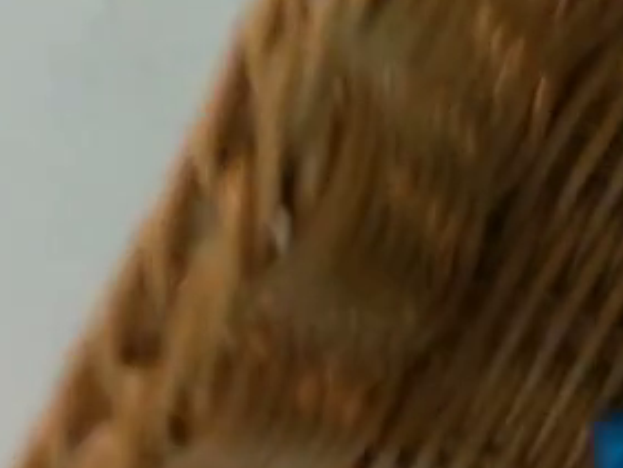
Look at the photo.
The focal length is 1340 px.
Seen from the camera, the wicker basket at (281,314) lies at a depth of 16.9 centimetres.
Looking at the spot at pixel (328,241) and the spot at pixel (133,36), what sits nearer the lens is the spot at pixel (328,241).
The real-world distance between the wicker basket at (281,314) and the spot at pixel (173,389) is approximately 1.7 centimetres.
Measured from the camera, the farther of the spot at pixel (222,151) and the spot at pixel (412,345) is the spot at pixel (412,345).
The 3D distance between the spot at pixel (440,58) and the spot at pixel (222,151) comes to 3.4 centimetres.
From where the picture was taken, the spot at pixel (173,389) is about 16.0 centimetres away.
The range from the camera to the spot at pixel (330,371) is 18.8 centimetres.
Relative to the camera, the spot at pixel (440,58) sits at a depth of 17.2 centimetres.
